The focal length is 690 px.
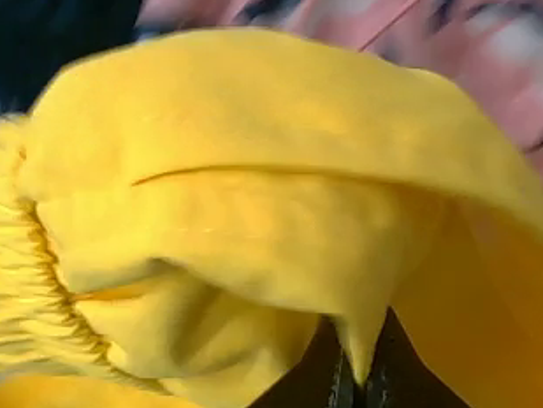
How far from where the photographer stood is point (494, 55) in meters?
0.525

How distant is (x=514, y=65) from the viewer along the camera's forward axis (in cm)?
52.7

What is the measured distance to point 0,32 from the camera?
51.3 cm

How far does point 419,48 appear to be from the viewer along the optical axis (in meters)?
0.509

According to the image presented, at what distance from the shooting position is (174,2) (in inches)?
18.46

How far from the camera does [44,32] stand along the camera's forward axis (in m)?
0.511

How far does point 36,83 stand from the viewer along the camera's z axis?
52.0 centimetres

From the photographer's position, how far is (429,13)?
0.512m
